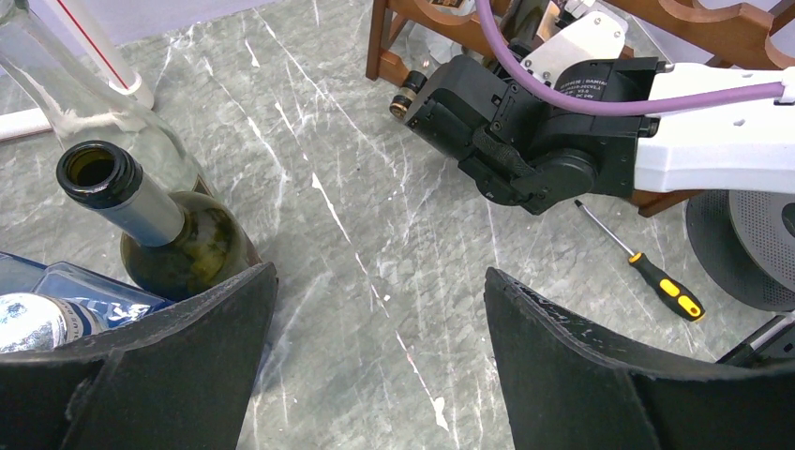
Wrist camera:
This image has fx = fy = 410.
(1) Moving forward 200 mm along where it's aimed, does the hand stay short of the bottle located at (89, 112)? Write 1 for yes and 0 for no.
Solution: 0
(2) can u tell if the bottle located at (89, 112) is left or right of gripper
Solution: Left
